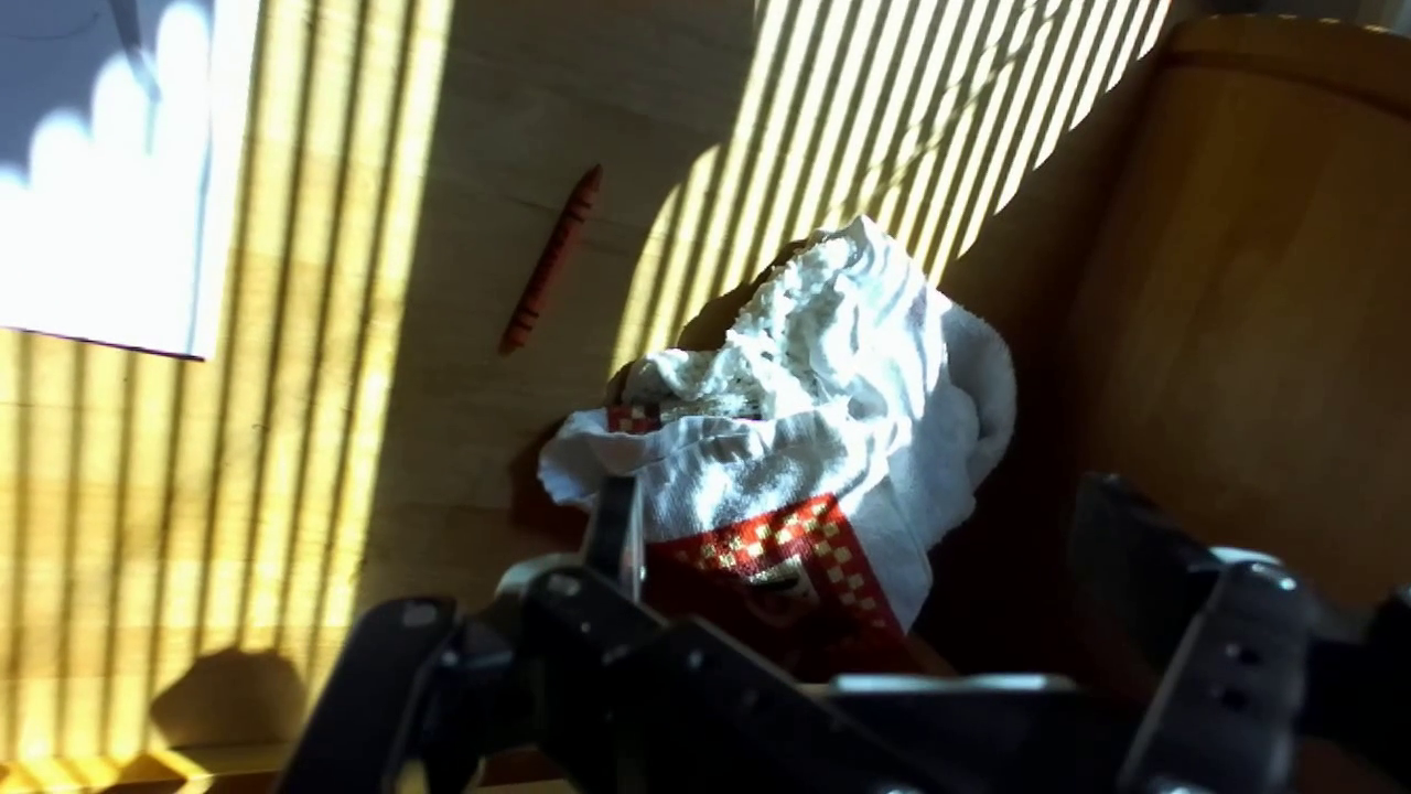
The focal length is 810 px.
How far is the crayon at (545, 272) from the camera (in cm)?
35.3
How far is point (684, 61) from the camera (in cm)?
34.8
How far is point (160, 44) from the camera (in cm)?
27.6
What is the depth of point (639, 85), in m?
0.344
